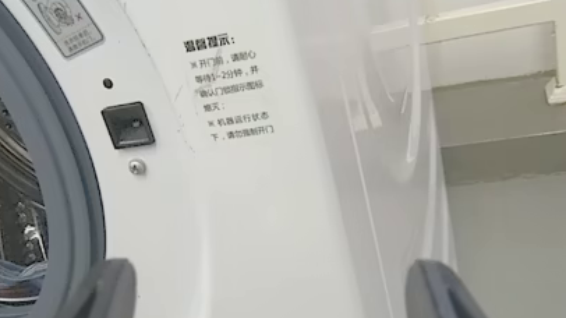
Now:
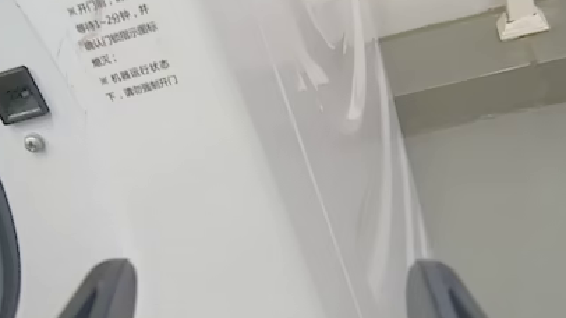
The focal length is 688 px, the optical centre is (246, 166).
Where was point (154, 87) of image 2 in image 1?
[253, 133]
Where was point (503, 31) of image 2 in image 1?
[552, 95]
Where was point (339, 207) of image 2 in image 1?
[390, 250]
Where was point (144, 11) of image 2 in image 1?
[254, 71]
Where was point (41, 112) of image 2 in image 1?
[148, 141]
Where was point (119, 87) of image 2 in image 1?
[223, 130]
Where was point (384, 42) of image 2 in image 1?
[436, 92]
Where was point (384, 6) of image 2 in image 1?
[439, 58]
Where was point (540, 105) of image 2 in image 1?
out of view
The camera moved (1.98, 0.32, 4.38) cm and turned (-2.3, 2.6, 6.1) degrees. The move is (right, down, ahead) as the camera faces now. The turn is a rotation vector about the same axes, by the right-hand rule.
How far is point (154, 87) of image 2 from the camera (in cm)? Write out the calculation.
Match in image 1: (253, 133)
Lens distortion: small
Without the rotation = (253, 133) rotated by (2.3, -2.6, -6.1) degrees = (217, 106)
Parallax in x = 217 − 154 = 63 px
Pixels from centre = 217 − 246 = -29 px
Depth = (focal length × move right − pixels from centre × move ahead) / parallax = (688 × 1.98 − (-29) × 4.38) / 63 = (1362.24 − (-127.02)) / 63 = 1489.26 / 63 = 23.6 cm
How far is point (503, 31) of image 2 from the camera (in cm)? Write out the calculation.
Match in image 1: (552, 95)
Lens distortion: small
Without the rotation = (552, 95) rotated by (2.3, -2.6, -6.1) degrees = (506, 38)
Parallax in y = 38 − 31 = 7 px, too small to triangulate
Depth ≈ 96.2 cm
